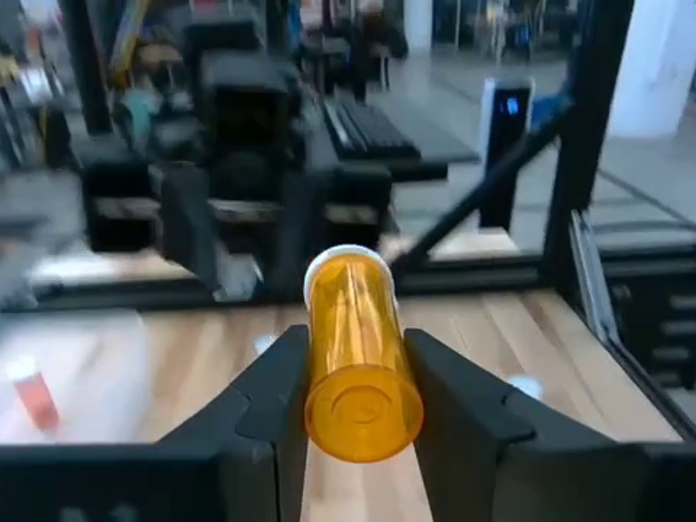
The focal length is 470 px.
**Question:** Quick check: the orange bottle at [363, 408] wider than 2 inches? Write 1 for yes and 0 for no.
**Answer:** 0

